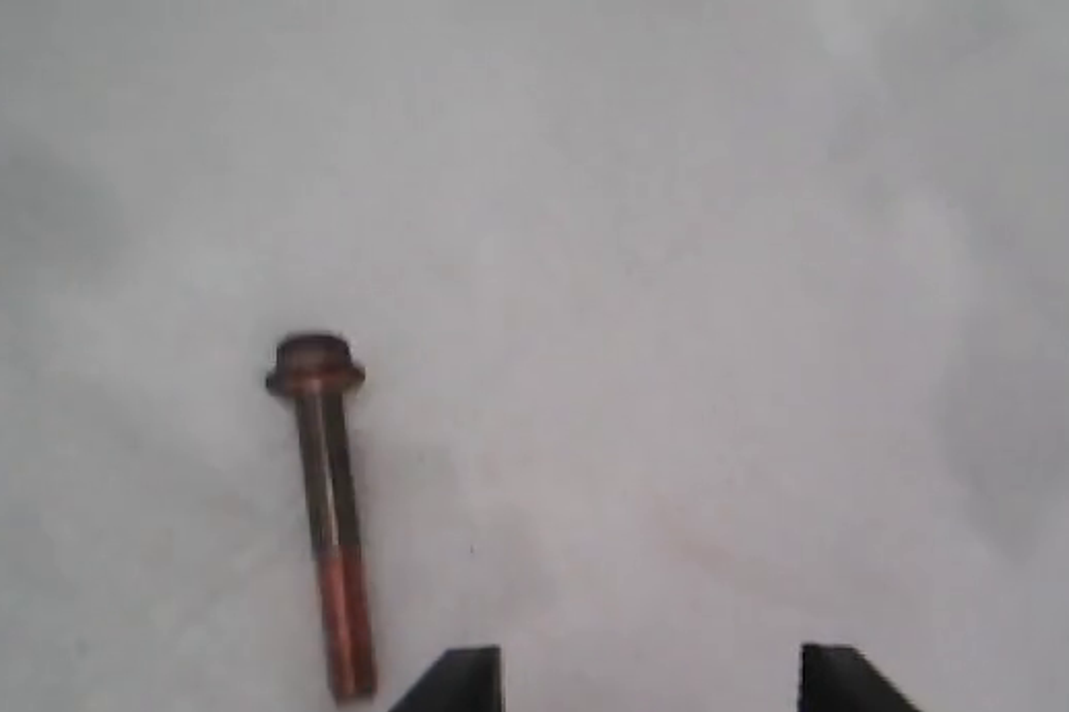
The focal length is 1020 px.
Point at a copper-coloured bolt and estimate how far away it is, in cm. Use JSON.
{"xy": [329, 506], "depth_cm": 18.2}
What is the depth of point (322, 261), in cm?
20.6
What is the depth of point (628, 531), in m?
0.219
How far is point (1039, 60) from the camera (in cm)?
33.8
